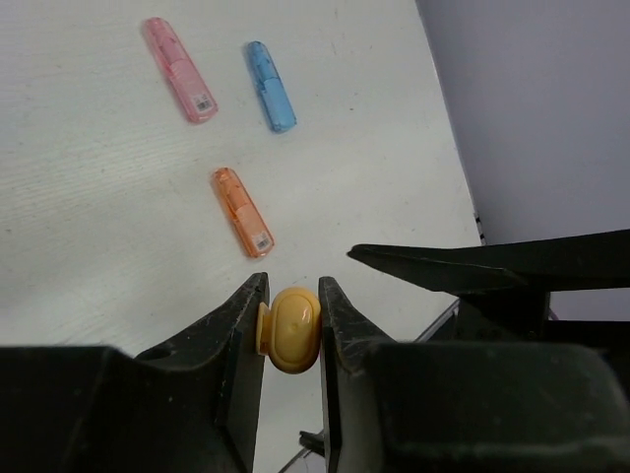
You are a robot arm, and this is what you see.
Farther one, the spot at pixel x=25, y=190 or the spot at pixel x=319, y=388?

The spot at pixel x=319, y=388

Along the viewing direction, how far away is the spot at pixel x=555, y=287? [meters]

0.158 m

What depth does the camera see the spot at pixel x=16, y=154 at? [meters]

0.253 m

